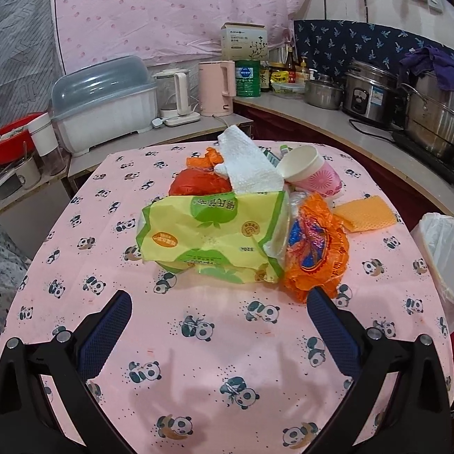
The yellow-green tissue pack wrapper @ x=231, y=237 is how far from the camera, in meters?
0.237 m
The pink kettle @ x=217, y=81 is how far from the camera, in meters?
0.706 m
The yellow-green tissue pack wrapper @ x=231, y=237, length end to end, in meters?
0.156 m
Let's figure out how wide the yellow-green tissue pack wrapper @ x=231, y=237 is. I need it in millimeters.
89 mm
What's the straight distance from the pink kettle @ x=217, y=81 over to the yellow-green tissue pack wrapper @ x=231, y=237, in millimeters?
748 mm
